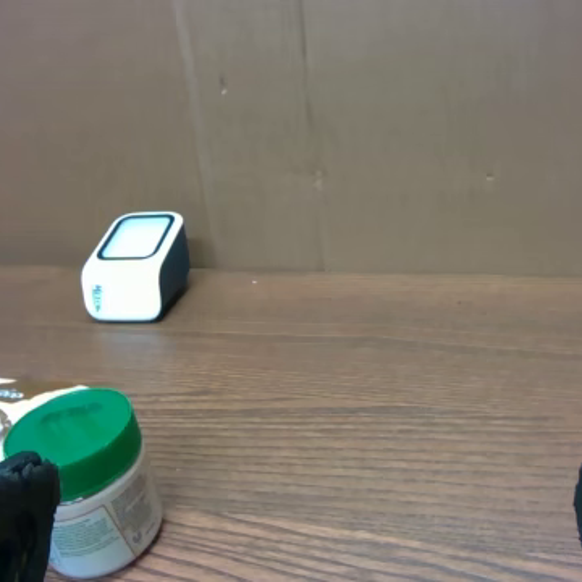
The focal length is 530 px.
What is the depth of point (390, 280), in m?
0.62
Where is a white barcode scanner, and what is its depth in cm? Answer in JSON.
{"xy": [134, 269], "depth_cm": 54.9}
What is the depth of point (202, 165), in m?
0.64
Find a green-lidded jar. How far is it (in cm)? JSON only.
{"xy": [81, 430], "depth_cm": 27.4}
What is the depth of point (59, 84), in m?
0.65
